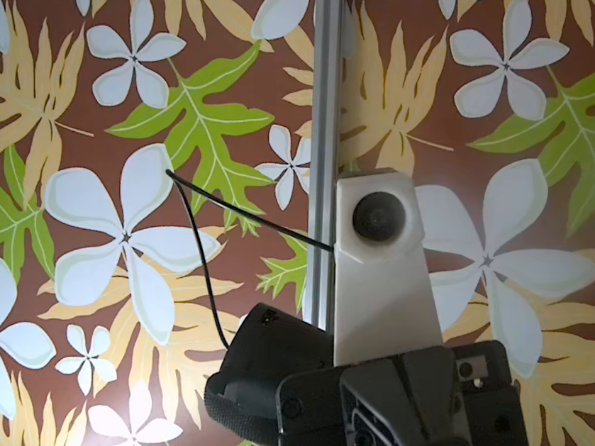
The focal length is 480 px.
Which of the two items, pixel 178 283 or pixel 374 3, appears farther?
pixel 178 283

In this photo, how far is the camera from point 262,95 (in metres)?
0.668

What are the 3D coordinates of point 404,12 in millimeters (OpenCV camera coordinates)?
(139, -252, 597)

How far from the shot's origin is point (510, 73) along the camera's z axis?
556 millimetres

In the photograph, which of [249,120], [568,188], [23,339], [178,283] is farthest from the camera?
[23,339]

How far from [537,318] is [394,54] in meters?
0.366

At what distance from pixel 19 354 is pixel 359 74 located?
2.107 feet

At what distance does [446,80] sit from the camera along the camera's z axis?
23.00 inches

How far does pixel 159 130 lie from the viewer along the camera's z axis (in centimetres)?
72.4

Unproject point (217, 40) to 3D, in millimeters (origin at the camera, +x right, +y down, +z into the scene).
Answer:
(-99, -229, 685)

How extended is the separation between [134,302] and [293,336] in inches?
20.90

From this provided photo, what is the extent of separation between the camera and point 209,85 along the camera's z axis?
0.693 m

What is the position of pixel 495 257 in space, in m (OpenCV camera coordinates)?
(0.254, 0.041, 0.574)

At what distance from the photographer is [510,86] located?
1.827 feet

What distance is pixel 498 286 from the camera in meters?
0.575

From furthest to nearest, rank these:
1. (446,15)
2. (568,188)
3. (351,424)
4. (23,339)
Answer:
(23,339), (446,15), (568,188), (351,424)

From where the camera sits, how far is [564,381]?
1.811ft

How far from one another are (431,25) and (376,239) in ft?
1.560

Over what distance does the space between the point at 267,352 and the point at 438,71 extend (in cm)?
44.6

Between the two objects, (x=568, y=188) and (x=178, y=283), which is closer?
(x=568, y=188)

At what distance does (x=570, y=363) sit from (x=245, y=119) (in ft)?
1.718

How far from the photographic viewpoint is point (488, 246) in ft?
1.891

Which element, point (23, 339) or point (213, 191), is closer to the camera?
point (213, 191)
